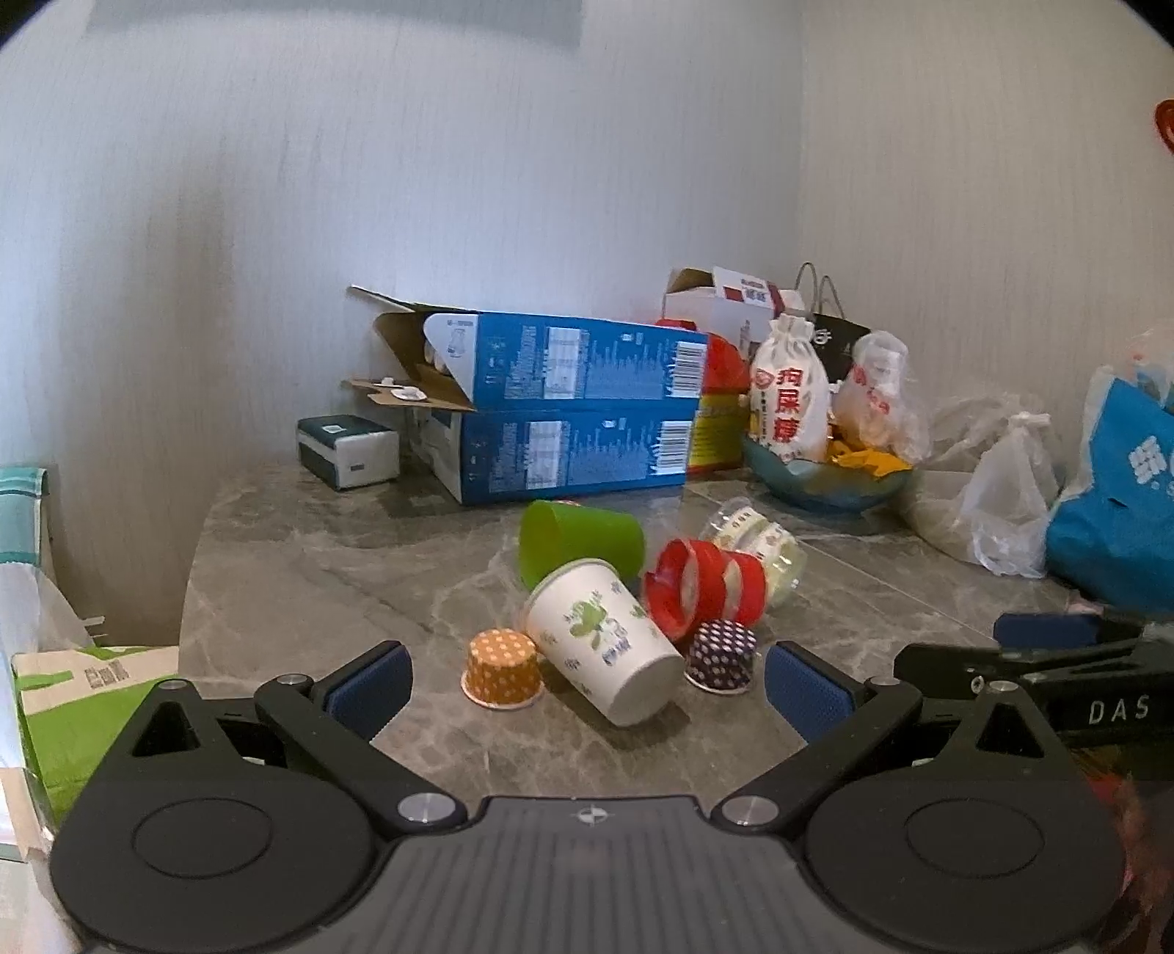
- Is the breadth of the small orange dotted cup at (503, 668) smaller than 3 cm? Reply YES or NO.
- NO
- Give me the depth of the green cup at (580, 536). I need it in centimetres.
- Its depth is about 39.2 cm.
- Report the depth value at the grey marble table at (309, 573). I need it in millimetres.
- Depth: 413 mm.
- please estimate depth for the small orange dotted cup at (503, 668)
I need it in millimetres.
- Depth: 291 mm.
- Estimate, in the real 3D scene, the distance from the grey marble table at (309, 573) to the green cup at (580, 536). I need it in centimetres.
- Roughly 22.9 cm in a straight line.
